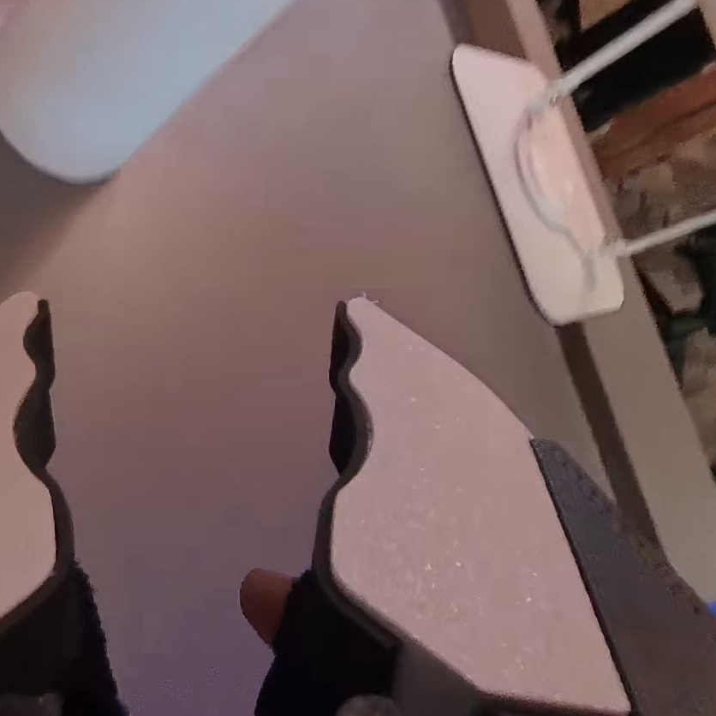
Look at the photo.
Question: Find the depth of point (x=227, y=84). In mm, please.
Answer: Point (x=227, y=84) sits about 362 millimeters away.

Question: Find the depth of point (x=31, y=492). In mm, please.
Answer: Point (x=31, y=492) sits about 75 millimeters away.

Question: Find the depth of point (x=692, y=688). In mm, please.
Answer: Point (x=692, y=688) sits about 73 millimeters away.

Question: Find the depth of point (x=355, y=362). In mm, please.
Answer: Point (x=355, y=362) sits about 109 millimeters away.

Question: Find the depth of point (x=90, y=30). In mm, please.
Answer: Point (x=90, y=30) sits about 208 millimeters away.

